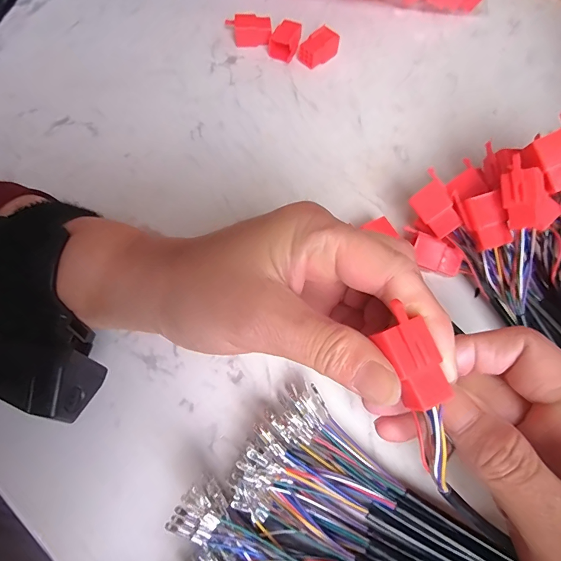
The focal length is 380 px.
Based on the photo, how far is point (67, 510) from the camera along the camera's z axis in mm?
189

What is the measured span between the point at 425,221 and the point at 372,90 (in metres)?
0.142

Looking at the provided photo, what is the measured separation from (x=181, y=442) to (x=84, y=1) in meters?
0.383

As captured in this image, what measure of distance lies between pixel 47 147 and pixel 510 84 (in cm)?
36.5

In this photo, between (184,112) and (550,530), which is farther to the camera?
(184,112)

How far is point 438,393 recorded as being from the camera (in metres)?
0.129

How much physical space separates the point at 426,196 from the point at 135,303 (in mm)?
172

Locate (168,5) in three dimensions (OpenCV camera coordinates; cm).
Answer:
(-10.0, -24.6, 34.2)

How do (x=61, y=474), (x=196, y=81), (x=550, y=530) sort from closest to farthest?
(x=550, y=530) → (x=61, y=474) → (x=196, y=81)

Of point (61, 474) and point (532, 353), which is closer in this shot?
point (532, 353)

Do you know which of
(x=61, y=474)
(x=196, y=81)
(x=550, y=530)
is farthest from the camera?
(x=196, y=81)

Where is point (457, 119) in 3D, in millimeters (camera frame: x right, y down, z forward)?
(137, -125, 296)

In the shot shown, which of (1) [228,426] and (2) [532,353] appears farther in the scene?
(1) [228,426]

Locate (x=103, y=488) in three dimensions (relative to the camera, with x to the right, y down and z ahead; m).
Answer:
(-0.089, 0.105, 0.193)

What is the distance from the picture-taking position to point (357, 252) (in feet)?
0.466

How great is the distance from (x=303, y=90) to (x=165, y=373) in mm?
238

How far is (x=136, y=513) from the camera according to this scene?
0.188 m

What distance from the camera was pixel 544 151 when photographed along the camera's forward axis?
0.202 meters

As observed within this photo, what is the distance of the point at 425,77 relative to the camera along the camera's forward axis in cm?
31.5

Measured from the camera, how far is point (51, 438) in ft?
0.652

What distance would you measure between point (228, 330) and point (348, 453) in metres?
0.105

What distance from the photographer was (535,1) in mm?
359

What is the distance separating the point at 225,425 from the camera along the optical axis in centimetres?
20.6
